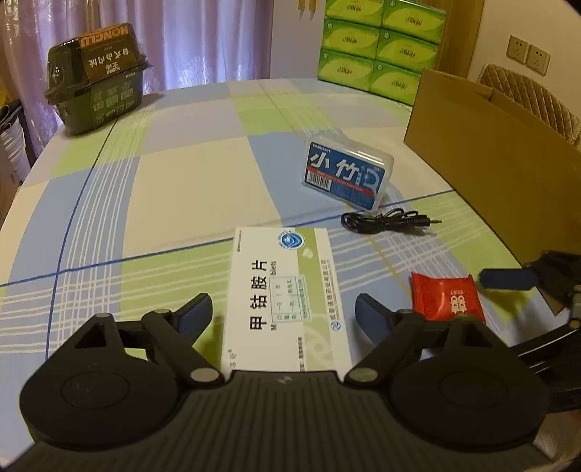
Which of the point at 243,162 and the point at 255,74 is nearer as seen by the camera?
the point at 243,162

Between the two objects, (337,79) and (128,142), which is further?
(337,79)

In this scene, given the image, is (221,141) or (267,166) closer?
(267,166)

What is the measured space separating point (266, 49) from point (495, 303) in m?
1.48

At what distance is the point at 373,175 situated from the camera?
23.4 centimetres

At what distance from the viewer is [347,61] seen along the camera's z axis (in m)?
0.52

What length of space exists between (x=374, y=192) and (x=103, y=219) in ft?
0.88

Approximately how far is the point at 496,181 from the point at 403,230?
0.14m

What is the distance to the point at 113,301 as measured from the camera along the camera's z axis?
6.81 inches

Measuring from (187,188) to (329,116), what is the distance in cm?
27.8

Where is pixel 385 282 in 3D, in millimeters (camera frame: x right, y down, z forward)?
(81, 41, 205)

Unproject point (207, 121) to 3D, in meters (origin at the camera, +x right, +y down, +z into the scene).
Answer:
(-0.120, -0.170, 0.383)

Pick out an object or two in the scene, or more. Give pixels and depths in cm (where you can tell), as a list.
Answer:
- checked tabletop (182,182): 27.6 cm
- flat white medicine box (287,291)

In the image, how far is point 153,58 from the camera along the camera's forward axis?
1.03m

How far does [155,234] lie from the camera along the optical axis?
223 mm

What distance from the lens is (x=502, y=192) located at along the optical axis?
234mm

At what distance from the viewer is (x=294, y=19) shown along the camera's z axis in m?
0.88

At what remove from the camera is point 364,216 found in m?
0.25
